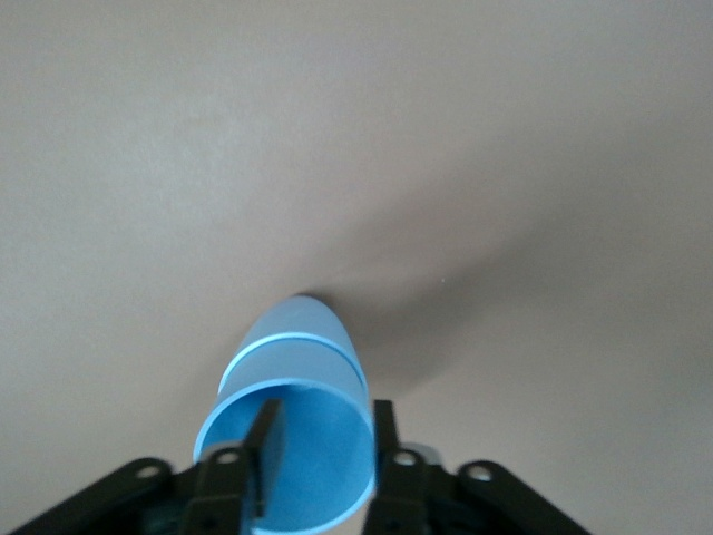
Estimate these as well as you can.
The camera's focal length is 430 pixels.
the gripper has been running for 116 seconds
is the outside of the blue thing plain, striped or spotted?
plain
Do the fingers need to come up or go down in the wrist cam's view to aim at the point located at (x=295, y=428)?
down
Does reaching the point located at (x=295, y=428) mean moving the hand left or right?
left
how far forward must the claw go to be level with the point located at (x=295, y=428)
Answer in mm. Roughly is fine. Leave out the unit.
66
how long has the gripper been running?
116 seconds
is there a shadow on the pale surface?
yes, there is
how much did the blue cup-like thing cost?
can't tell from the photo
